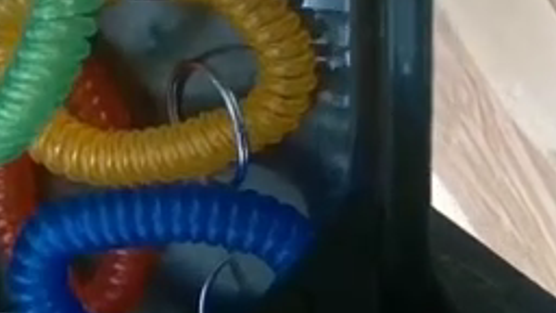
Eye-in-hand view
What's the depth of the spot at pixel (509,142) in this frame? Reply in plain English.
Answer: The camera is 13.5 inches from the spot at pixel (509,142).
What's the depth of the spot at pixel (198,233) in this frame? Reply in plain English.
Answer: The camera is 4.7 inches from the spot at pixel (198,233).
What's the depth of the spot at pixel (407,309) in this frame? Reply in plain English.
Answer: The camera is 3.1 inches from the spot at pixel (407,309).
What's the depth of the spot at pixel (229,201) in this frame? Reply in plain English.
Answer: The camera is 4.7 inches from the spot at pixel (229,201).
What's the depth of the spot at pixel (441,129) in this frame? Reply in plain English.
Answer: The camera is 13.8 inches from the spot at pixel (441,129).
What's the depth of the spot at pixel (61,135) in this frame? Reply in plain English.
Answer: The camera is 4.8 inches from the spot at pixel (61,135).
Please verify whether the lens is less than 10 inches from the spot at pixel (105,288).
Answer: Yes.
